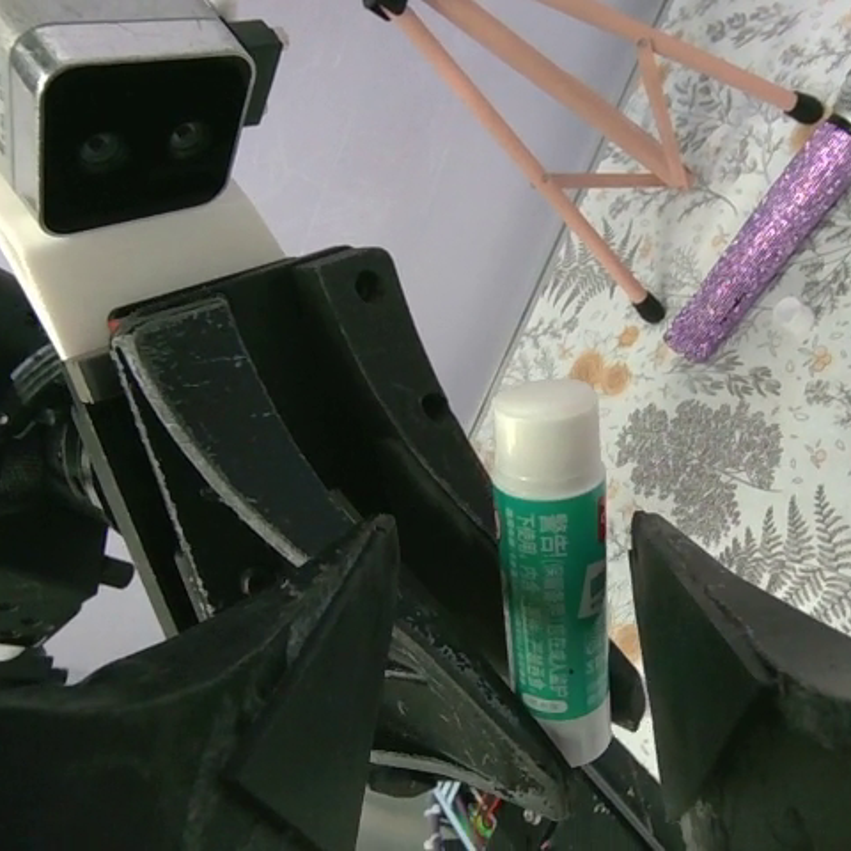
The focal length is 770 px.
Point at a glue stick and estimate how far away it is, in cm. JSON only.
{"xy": [550, 569], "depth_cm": 13.3}
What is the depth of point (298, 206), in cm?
72.1
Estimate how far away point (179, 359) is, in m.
0.15
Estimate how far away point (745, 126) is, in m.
0.62
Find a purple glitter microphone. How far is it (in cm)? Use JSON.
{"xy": [795, 195], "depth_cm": 51.5}
